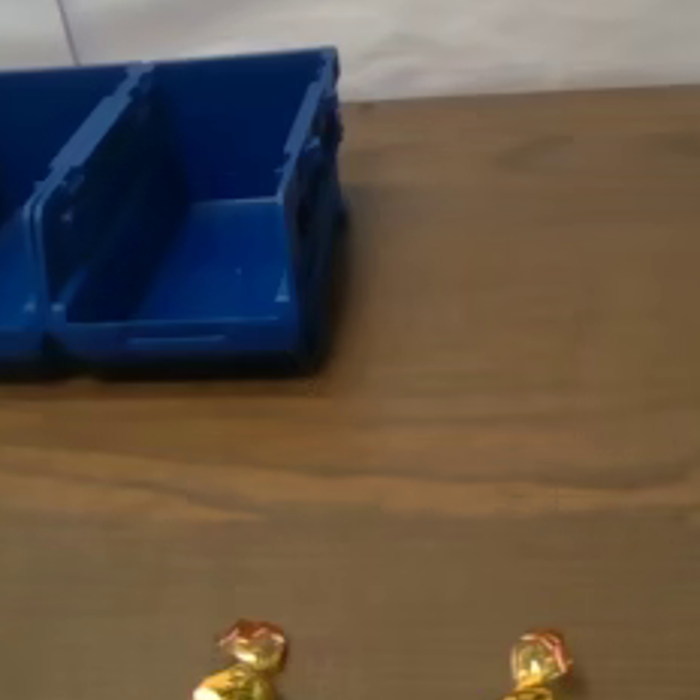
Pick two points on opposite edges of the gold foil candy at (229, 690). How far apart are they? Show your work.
Physical span: about 2.0 cm
Opposite edges: (201, 687), (276, 695)
Apparent span = sqrt((276 - 201)^2 + (695 - 687)^2) = 75 px
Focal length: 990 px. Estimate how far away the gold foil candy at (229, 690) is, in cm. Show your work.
Distance = focal length * physical span / apparent span = 990 * 2.0 / 75 = 26.4 cm
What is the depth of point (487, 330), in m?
0.407
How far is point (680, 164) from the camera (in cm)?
50.9
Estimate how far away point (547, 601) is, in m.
0.291
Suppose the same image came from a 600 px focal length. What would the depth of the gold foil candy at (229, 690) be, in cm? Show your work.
Distance = focal length * physical span / apparent span = 600 * 2.0 / 75 = 16.0 cm
